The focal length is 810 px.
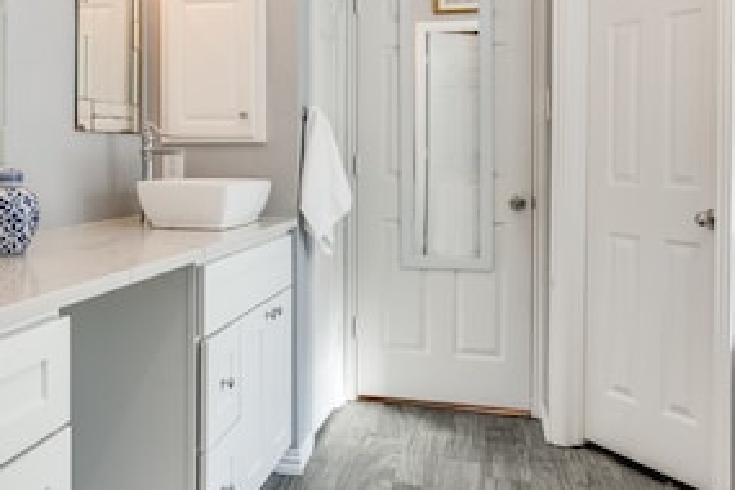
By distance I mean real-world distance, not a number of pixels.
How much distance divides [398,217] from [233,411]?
1695mm

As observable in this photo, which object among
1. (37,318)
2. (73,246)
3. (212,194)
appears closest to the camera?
(37,318)

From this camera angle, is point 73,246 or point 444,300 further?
point 444,300

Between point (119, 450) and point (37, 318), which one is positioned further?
point (119, 450)

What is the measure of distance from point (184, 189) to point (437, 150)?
1679mm

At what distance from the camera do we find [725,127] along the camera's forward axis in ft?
8.48

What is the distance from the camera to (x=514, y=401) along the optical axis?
3.68 metres

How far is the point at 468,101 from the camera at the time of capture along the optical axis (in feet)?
11.7

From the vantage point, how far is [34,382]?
3.76 ft

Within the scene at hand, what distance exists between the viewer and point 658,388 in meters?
3.01

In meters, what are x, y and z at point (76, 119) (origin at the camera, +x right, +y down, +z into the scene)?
(-0.85, -0.36, 2.23)

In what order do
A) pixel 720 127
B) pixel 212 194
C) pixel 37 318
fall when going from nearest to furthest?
pixel 37 318 < pixel 212 194 < pixel 720 127

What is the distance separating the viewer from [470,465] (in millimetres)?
3067

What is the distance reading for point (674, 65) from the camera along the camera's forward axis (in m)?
2.84

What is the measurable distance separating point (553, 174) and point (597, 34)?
0.54m

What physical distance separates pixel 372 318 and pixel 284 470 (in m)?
1.02

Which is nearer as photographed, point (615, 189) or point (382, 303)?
point (615, 189)

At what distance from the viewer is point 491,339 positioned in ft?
12.0

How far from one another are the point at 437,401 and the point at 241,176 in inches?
59.7

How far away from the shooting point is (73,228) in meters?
2.20

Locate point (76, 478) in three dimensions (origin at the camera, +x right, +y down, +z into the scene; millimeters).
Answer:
(-739, 587, 2001)

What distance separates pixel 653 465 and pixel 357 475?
3.38ft

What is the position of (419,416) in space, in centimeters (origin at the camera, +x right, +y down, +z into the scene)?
(20, 72, 359)
